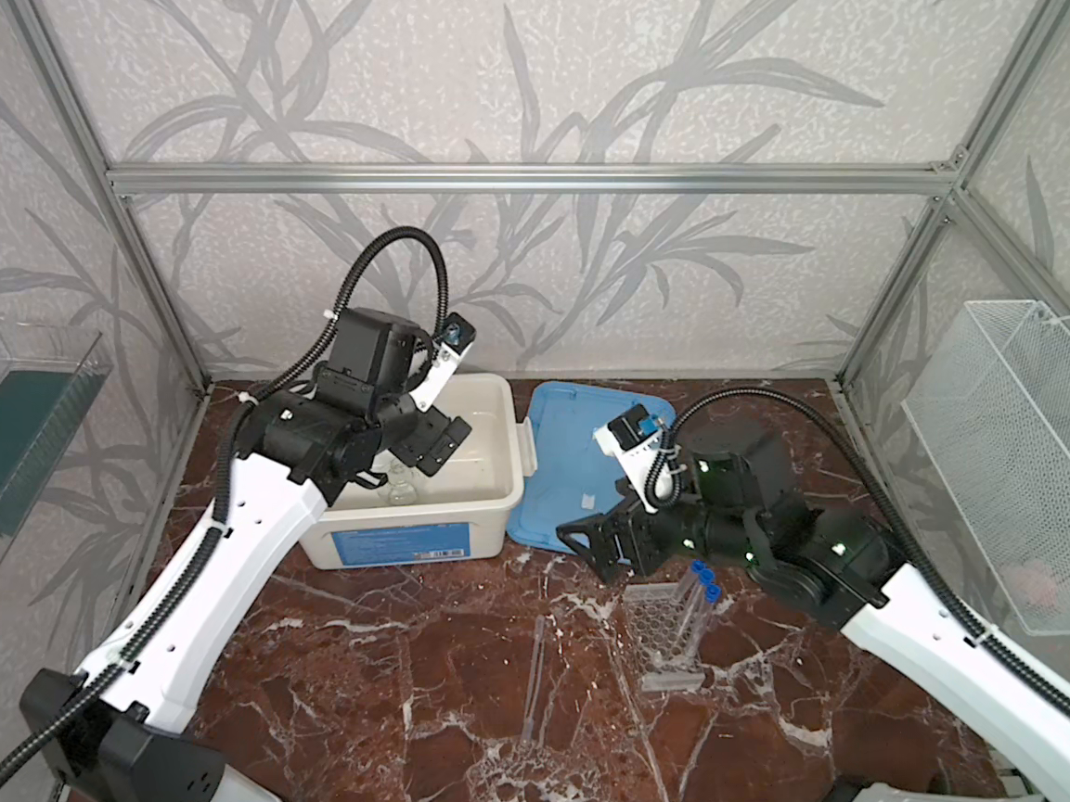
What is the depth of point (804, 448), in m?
1.147
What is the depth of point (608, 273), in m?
1.122
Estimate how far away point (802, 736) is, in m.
0.844
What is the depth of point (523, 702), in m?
0.871
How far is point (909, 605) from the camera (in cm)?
46.6
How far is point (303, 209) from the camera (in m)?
1.021
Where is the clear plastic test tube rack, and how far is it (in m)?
(670, 651), 0.894 m
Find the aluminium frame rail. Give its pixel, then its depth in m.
(122, 180), 0.955 m
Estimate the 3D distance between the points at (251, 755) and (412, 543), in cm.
31.9
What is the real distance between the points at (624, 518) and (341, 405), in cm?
26.4
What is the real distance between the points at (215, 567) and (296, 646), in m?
0.518
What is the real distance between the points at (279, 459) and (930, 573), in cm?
46.4
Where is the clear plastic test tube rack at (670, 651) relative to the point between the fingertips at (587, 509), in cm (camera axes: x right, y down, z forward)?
13.3, 20.5, 18.1
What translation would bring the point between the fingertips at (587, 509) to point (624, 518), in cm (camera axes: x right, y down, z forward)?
1.8, -0.3, -10.5
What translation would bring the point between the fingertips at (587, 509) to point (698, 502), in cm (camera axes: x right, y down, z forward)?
8.1, -1.9, -11.5
